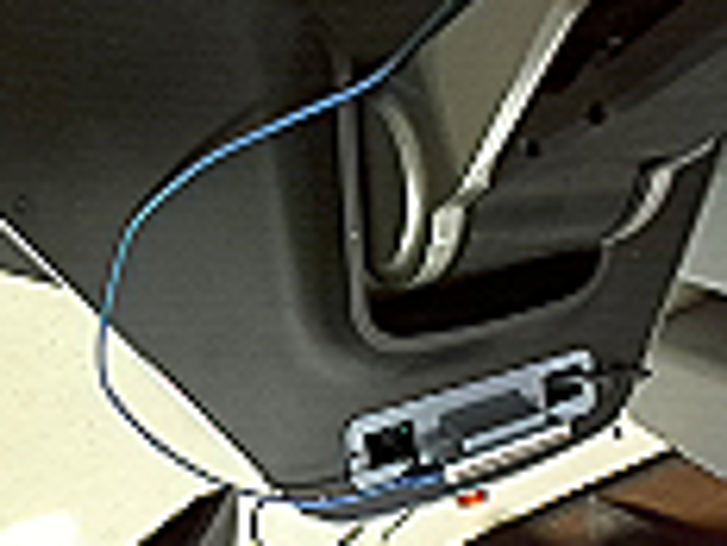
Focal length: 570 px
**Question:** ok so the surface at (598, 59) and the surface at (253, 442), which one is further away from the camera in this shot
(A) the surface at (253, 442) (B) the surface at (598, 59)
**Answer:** A

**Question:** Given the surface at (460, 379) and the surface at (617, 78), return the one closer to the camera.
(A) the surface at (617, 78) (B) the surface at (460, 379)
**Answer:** A

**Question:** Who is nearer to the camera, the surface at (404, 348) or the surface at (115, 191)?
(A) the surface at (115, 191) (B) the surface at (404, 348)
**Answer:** A

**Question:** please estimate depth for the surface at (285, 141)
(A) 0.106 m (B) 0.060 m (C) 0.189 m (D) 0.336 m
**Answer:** D

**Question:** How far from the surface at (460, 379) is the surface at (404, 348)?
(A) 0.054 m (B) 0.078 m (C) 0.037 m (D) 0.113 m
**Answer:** B

